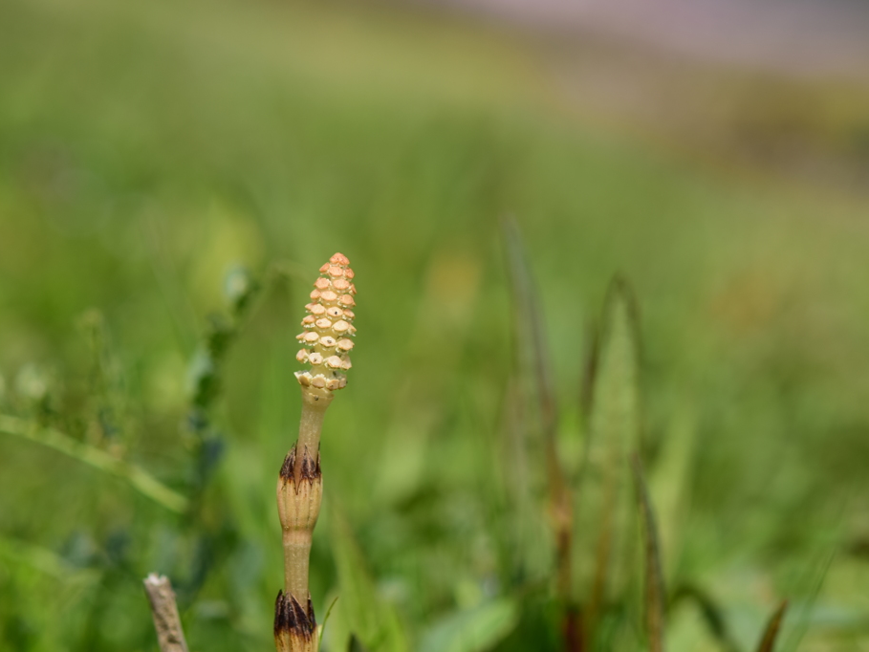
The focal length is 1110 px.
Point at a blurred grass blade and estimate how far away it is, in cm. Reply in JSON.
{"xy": [546, 404], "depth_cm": 24.5}
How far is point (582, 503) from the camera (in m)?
0.25
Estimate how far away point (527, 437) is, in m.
0.27
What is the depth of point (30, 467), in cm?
31.1
